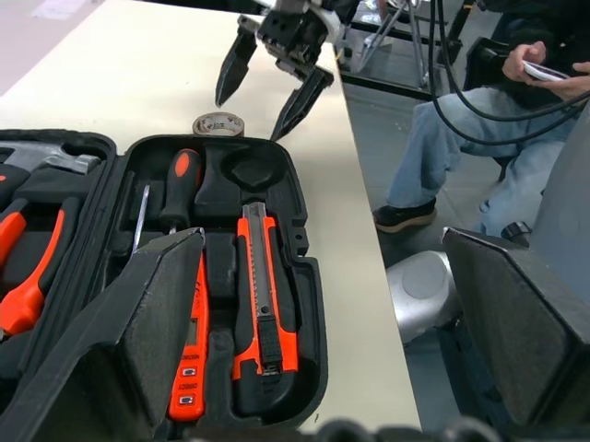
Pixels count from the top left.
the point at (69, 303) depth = 20.4 centimeters
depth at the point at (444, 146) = 93.5 centimeters
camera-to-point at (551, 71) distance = 79.4 centimeters
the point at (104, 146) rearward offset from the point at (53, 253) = 8.2 centimeters
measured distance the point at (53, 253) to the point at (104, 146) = 11.8 centimeters
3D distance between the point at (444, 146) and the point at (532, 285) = 95.8 centimeters
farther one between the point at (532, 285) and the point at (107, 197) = the point at (107, 197)
